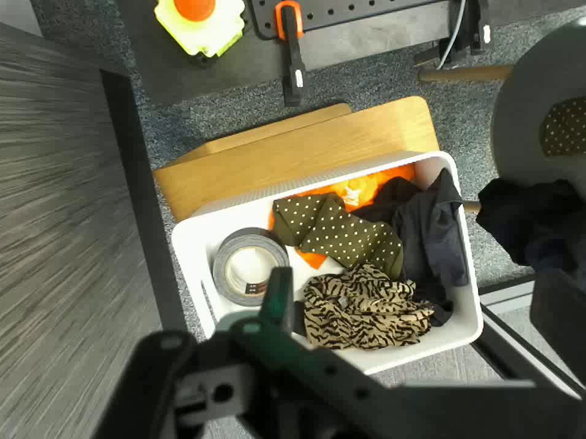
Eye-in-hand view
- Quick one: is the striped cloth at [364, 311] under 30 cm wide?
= yes
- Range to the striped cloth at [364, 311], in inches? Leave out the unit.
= 27.3
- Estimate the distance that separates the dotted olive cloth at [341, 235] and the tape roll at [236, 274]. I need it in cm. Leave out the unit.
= 19.0
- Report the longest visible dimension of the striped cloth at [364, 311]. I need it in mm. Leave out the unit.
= 198
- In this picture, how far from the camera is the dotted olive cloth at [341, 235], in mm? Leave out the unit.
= 684
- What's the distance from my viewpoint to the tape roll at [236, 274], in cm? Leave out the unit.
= 73.5
